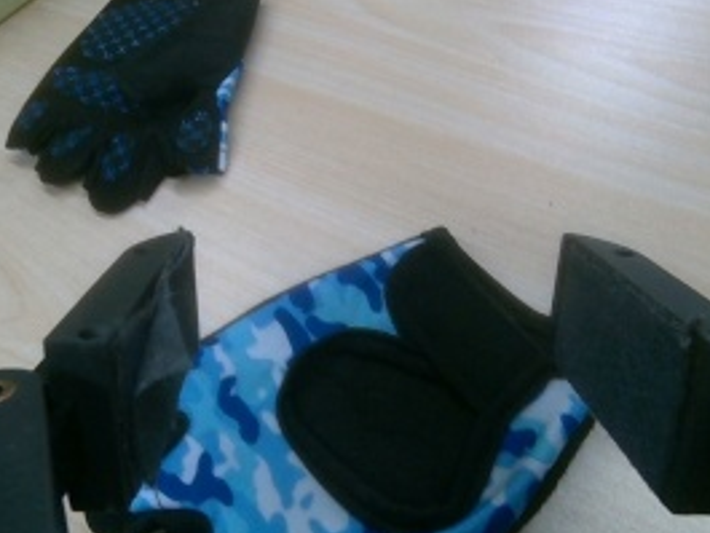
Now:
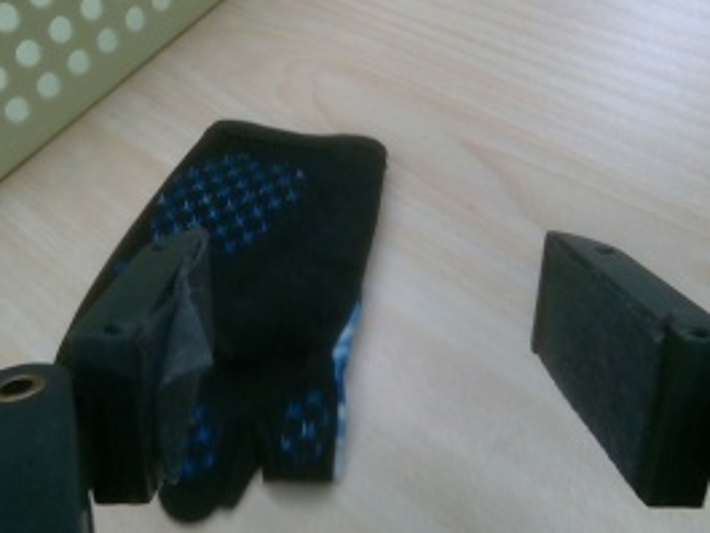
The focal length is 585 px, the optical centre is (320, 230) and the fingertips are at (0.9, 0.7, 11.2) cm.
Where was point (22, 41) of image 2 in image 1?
out of view
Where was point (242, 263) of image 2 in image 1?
[148, 48]
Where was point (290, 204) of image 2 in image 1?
[187, 17]
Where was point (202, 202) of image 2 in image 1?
[121, 27]
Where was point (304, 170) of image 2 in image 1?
out of view
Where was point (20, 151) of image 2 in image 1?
out of view
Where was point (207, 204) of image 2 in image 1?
[125, 28]
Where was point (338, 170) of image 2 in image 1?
out of view
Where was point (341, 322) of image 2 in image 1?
[224, 74]
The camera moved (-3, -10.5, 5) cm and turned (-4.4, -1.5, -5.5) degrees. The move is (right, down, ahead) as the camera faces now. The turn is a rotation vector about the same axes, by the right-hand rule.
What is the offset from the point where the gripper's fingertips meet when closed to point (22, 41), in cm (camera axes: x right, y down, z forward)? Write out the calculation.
Same point in image 1: out of view, so can't triangulate
Depth ≈ 20.1 cm
Right of the camera = (x - centre x) * depth / focal length = (22 - 320) * 20.1 / 585 = -10.2 cm
Down from the camera = (y - centre y) * depth / focal length = (41 - 230) * 20.1 / 585 = -6.5 cm
From the fingertips = (right, down, depth) - fingertips = (-10.2, -6.5, 20.1) - (0.9, 0.7, 11.2) = (-11.1, -7.2, 8.9) cm
Between the fingers? no
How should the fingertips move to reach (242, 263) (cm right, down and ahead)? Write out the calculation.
Same point in image 1: (148, 48)
Lens distortion: small
With the camera's turn undone = (148, 48) rotated by (4.4, 1.5, 5.5) degrees = (181, -16)
Parallax in y = -16 - 263 = -279 px
Pixels from centre = -16 - 230 = -246 px
Depth = (focal length * move down - pixels from centre * move ahead) / parallax = (585 * (-10.5) - (-246) * 5) / (-279) = (-6142.5 - (-1230)) / (-279) = -4912.5 / (-279) = 17.6 cm
Right of the camera = (x - centre x) * depth / focal length = (242 - 320) * 17.6 / 585 = -2.3 cm
Down from the camera = (y - centre y) * depth / focal length = (263 - 230) * 17.6 / 585 = 1.0 cm
From the fingertips = (right, down, depth) - fingertips = (-2.3, 1.0, 17.6) - (0.9, 0.7, 11.2) = (-3.2, 0.3, 6.4) cm
Between the fingers? no
